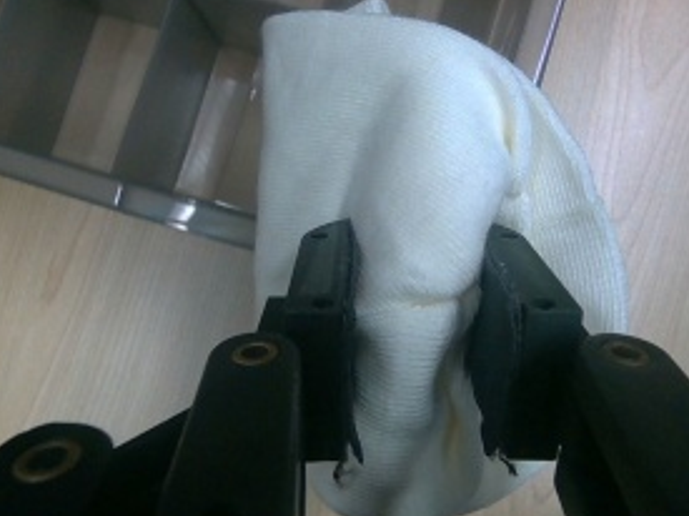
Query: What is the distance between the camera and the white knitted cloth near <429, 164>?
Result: 8.8 centimetres
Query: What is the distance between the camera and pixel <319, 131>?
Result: 9.9 centimetres
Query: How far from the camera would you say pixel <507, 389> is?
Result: 7.6 centimetres
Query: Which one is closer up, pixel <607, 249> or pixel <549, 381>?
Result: Pixel <549, 381>
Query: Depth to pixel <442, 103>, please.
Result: 9.0 centimetres
